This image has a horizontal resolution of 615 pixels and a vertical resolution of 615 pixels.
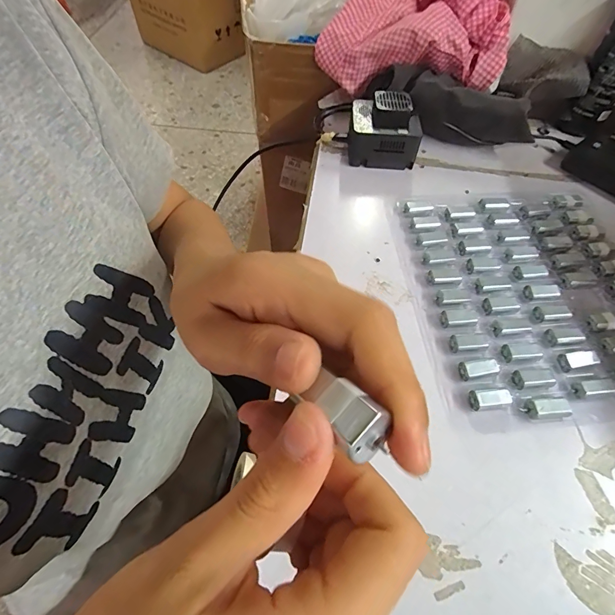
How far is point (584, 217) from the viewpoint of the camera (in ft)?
1.321

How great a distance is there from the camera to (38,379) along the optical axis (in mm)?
183

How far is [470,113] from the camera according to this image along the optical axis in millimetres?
447

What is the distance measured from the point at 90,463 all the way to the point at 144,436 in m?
0.053

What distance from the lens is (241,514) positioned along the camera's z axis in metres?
0.095

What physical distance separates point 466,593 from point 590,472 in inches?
4.98

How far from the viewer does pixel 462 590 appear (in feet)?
0.758

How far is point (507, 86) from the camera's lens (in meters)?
0.498

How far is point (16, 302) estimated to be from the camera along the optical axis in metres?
0.175

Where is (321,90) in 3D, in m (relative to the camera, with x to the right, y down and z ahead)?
(0.019, -0.294, 0.512)

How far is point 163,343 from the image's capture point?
259 millimetres

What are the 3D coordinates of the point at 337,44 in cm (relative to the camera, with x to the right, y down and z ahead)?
(3.8, -33.6, 48.5)

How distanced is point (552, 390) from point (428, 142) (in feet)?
1.106

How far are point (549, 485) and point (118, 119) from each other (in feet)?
1.282

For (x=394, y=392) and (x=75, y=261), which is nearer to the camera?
(x=394, y=392)

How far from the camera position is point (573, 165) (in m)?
0.467

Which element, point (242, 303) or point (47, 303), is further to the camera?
point (47, 303)

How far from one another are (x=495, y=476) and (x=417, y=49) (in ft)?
1.517

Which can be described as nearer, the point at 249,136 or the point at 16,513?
the point at 16,513

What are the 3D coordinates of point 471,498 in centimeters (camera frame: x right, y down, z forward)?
(11.2, 13.0, 25.9)

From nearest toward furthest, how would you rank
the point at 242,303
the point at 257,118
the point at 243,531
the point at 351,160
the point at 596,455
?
the point at 243,531, the point at 242,303, the point at 596,455, the point at 351,160, the point at 257,118

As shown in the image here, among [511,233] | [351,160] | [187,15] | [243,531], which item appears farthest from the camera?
[187,15]

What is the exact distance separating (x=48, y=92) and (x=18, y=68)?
1.4 centimetres
